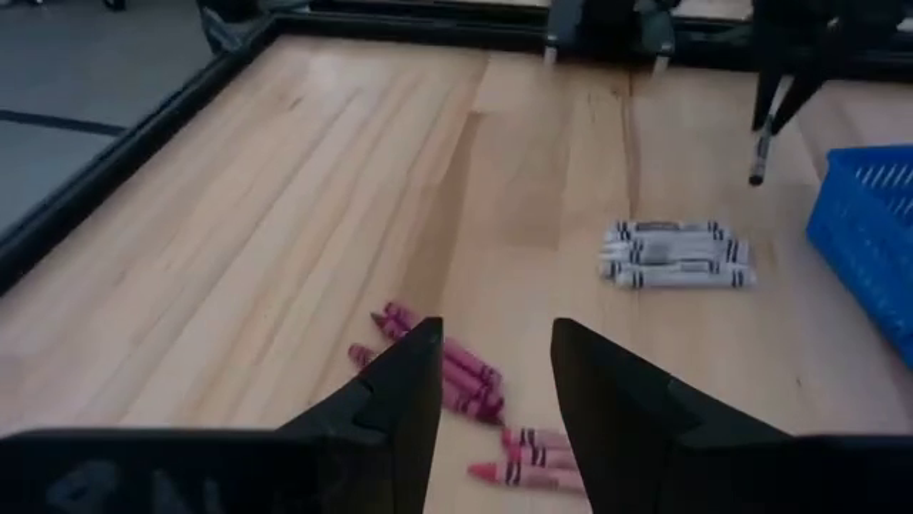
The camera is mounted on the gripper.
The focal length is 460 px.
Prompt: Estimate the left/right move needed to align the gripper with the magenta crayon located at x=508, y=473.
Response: 1.2 centimeters right

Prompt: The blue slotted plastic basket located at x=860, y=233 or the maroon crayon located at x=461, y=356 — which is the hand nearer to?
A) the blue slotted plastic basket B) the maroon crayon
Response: B) the maroon crayon

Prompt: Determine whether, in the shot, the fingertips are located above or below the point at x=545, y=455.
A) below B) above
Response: B) above

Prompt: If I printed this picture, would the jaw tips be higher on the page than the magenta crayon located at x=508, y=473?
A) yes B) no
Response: A) yes

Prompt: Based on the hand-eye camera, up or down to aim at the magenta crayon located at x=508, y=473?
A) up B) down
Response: B) down

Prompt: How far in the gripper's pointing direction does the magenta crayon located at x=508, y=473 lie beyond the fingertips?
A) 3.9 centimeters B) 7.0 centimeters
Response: B) 7.0 centimeters

